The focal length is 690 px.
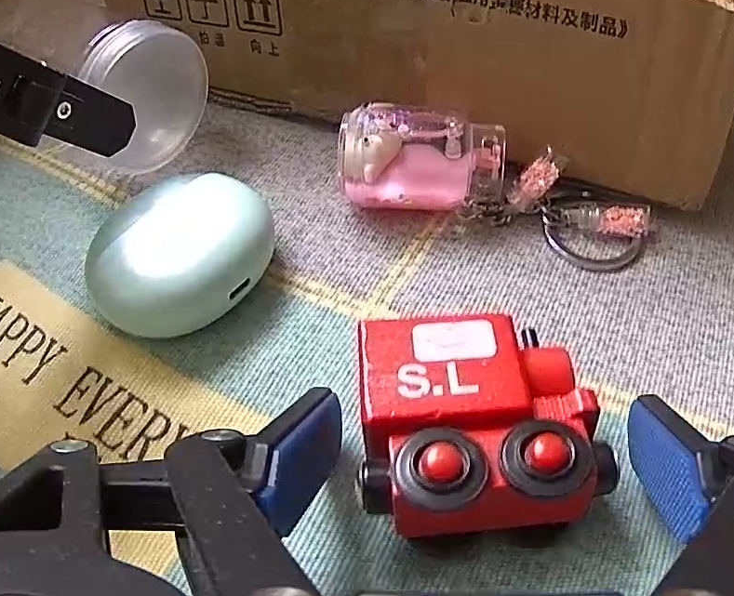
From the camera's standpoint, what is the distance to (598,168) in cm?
21.0

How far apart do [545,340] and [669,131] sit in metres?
0.07

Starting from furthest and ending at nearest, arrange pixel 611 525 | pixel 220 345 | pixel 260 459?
pixel 220 345 → pixel 611 525 → pixel 260 459

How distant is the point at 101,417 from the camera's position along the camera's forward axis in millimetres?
177

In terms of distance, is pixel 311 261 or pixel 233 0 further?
pixel 233 0

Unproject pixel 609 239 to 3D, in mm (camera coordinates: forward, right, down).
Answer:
(213, 78, -19)

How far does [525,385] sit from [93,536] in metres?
0.10

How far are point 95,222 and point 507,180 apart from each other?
5.60 inches

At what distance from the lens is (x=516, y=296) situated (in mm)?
199

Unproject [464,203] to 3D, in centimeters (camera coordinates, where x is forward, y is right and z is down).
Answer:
(21.3, 3.0, -2.9)

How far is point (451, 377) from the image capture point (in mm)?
146

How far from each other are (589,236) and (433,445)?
11.6cm

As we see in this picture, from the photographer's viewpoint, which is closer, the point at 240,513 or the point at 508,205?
the point at 240,513

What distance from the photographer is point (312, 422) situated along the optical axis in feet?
0.41

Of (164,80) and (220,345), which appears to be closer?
(220,345)

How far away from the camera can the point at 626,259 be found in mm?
206

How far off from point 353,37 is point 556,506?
0.17 metres

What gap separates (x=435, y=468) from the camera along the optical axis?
123 mm

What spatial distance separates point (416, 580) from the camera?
145 millimetres

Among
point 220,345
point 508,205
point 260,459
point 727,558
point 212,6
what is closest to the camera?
point 727,558

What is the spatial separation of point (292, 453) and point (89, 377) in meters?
0.10

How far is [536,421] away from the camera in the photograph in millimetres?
128

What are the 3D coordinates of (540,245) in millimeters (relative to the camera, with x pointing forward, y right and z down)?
(212, 54, -17)
